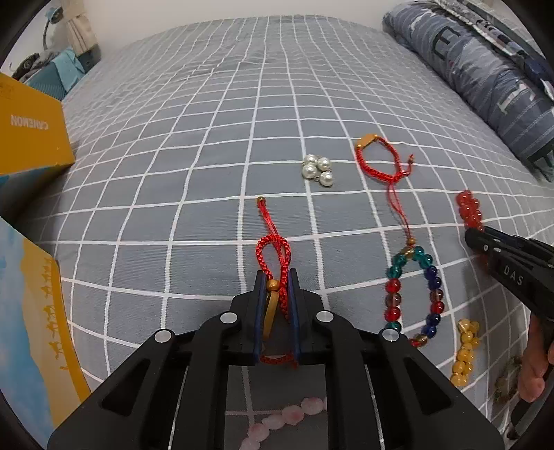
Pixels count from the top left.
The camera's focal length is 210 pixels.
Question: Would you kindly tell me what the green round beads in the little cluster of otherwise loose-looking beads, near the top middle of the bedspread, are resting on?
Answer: The beads in that cluster are actually pearly white rather than green, and they are resting on the grey checked bedspread.

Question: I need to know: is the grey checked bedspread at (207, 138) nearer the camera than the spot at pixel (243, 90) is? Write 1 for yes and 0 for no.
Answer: 1

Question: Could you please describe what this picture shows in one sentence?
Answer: A black gripper reaches over a grey checked bedspread on which several colourful beaded and corded pieces are laid out, with part of a person's hand at the right edge.

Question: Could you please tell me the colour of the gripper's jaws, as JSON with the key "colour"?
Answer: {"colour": "black"}

